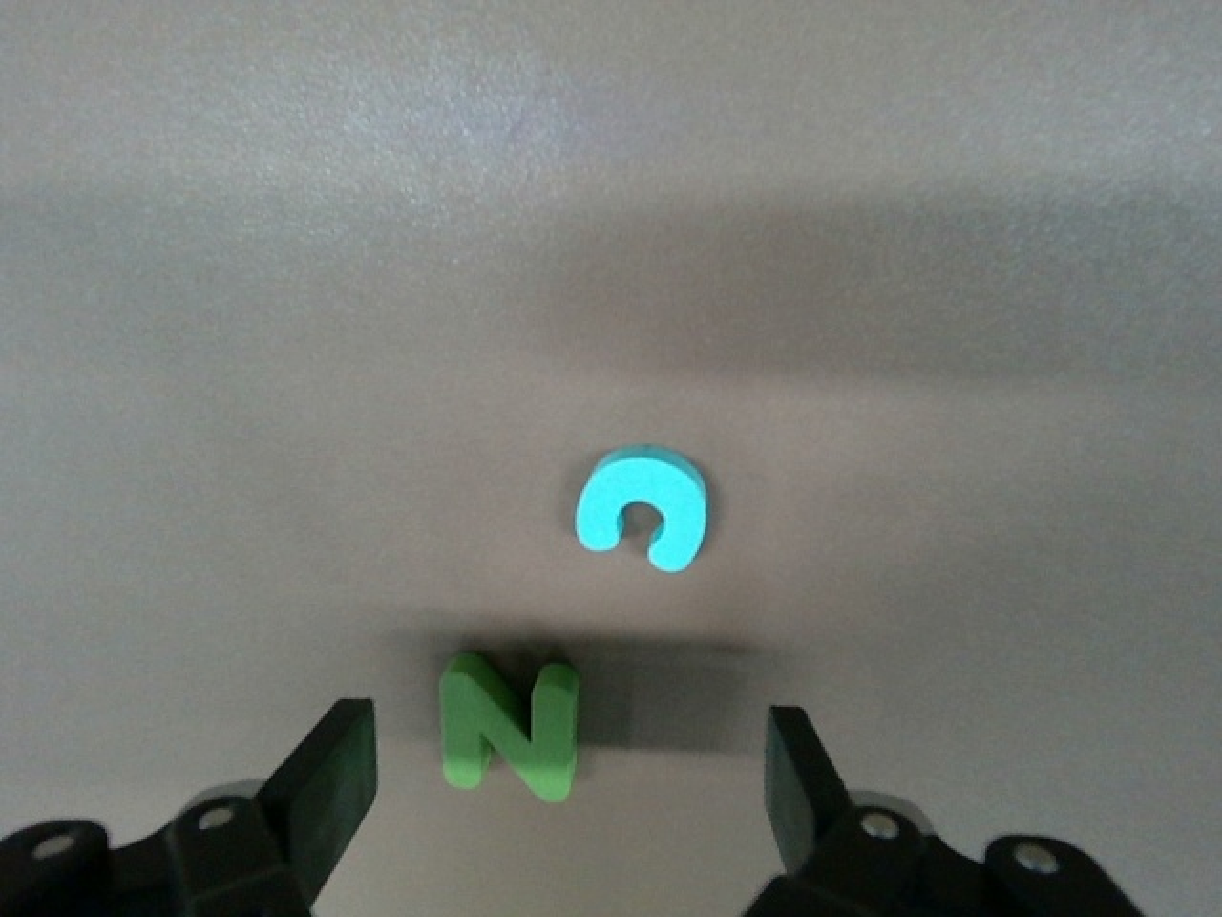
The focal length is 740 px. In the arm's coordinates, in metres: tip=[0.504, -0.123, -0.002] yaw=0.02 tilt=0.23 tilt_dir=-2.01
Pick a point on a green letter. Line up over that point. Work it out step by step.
Green letter: at (482, 711)
Where the gripper would land: (570, 746)
Gap right in the image ~ -0.019 m
Gap up in the image ~ 0.010 m
Image right, in the arm's axes = (cos(yaw), sin(yaw)) = (cos(0.02), sin(0.02)) = (1.000, 0.020)
Image up, in the arm's axes = (-sin(yaw), cos(yaw)) = (-0.020, 1.000)
Move = gap right * image right + gap up * image up = -0.019 * (1.000, 0.020) + 0.010 * (-0.020, 1.000) = (-0.019, 0.010) m
Target = tip + move = (0.504, -0.123) + (-0.019, 0.010) = (0.485, -0.113) m
Distance to move = sqrt((-0.019)**2 + 0.010**2) = 0.021 m
Lined up before the move (within 0.02 m)? 0.021 >= 0.02, so no
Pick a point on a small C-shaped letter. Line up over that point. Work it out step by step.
Small C-shaped letter: at (655, 476)
Where the gripper would land: (570, 746)
Gap right in the image ~ 0.019 m
Gap up in the image ~ 0.066 m
Image right, in the arm's axes = (cos(yaw), sin(yaw)) = (cos(0.02), sin(0.02)) = (1.000, 0.020)
Image up, in the arm's axes = (-sin(yaw), cos(yaw)) = (-0.020, 1.000)
Move = gap right * image right + gap up * image up = 0.019 * (1.000, 0.020) + 0.066 * (-0.020, 1.000) = (0.018, 0.066) m
Target = tip + move = (0.504, -0.123) + (0.018, 0.066) = (0.522, -0.057) m
Distance to move = sqrt(0.018**2 + 0.066**2) = 0.068 m
Lined up before the move (within 0.02 m)? 0.068 >= 0.02, so no
